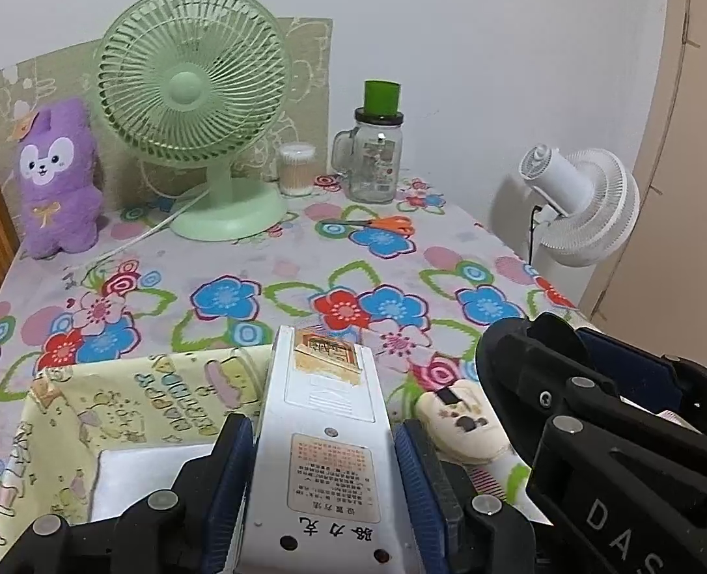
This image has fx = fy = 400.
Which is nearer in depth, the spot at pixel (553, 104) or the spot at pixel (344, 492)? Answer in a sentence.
Of the spot at pixel (553, 104) and the spot at pixel (344, 492), the shallower in depth is the spot at pixel (344, 492).

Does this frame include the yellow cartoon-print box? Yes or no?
yes

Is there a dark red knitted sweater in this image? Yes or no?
no

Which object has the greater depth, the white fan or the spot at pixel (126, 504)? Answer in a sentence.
Of the white fan and the spot at pixel (126, 504), the more distant from the viewpoint is the white fan.

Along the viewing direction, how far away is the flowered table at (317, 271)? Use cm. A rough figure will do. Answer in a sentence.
The distance between the lens and the flowered table at (317, 271) is 45 cm.

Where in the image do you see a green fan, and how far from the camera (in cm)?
(193, 109), 35 cm

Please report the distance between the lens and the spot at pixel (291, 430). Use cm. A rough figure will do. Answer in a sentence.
The estimated depth of the spot at pixel (291, 430) from the camera is 11 cm.

